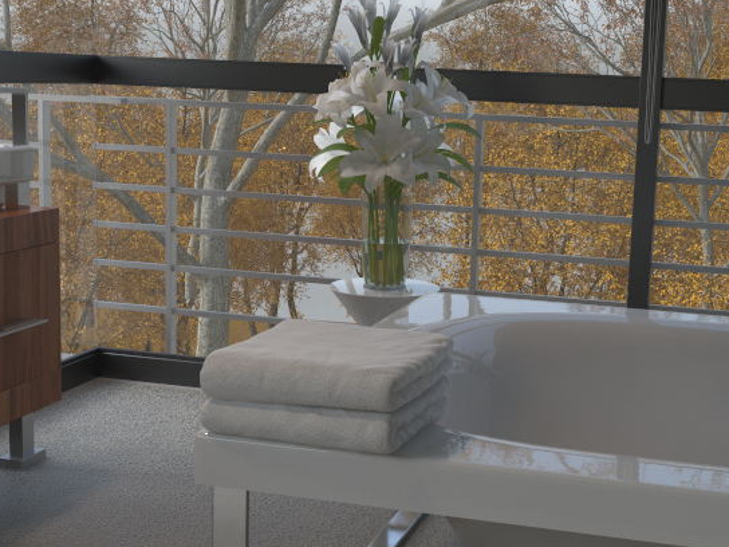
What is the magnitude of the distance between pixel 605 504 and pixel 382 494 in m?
0.33

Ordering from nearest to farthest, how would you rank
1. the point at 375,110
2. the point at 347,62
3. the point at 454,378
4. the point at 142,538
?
1. the point at 454,378
2. the point at 142,538
3. the point at 375,110
4. the point at 347,62

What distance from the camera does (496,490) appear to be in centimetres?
172

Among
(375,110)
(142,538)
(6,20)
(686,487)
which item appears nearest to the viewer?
(686,487)

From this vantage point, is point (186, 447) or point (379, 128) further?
point (186, 447)

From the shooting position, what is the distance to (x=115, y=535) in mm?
2773

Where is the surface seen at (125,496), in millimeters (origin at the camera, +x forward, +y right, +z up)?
(3019, -589, -553)

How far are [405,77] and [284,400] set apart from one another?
1.57 m

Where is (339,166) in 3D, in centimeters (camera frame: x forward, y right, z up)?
(307, -6, 27)

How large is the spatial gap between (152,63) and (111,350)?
977 millimetres

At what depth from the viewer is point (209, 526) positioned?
2831mm

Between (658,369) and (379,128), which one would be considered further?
(379,128)

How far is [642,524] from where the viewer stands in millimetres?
1658

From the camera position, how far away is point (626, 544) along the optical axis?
1.91 meters

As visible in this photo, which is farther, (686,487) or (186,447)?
(186,447)

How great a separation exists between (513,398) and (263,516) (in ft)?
2.23

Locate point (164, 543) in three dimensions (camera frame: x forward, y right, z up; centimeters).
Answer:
(273, -45, -61)

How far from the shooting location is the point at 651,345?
9.02 feet

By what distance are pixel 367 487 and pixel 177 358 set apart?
2347mm

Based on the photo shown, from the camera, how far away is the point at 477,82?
3574 millimetres

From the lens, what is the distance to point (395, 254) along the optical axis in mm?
3215

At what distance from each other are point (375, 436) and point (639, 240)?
1934mm

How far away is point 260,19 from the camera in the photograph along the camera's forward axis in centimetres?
1714
